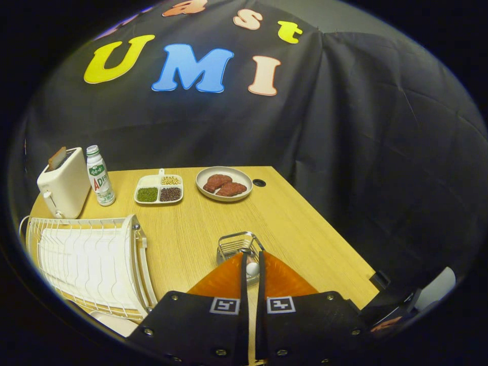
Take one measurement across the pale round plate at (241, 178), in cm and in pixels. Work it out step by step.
True span ≈ 19.2 cm
Opposite edges: (196, 184), (252, 184)
Span in the image = 252 - 196 = 56 px
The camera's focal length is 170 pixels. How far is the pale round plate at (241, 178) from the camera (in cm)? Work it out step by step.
Depth = focal length · true span / span in the image = 170 · 19.2 / 56 = 58.3 cm
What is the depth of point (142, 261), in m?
0.24
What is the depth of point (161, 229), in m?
0.35
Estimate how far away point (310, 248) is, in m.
0.39
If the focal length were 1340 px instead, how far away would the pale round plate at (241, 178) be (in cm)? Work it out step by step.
Depth = focal length · true span / span in the image = 1340 · 19.2 / 56 = 459.4 cm
